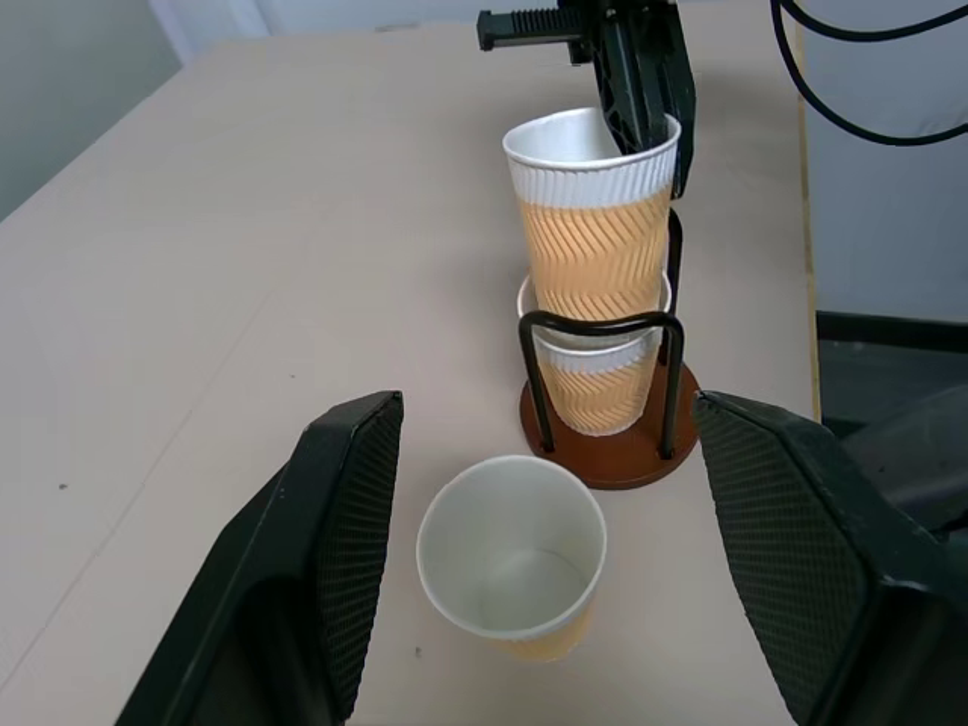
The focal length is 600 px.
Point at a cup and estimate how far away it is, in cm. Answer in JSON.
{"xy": [593, 203], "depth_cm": 21.5}
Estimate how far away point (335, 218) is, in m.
0.52
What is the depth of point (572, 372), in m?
0.28
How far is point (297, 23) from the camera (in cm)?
88.2
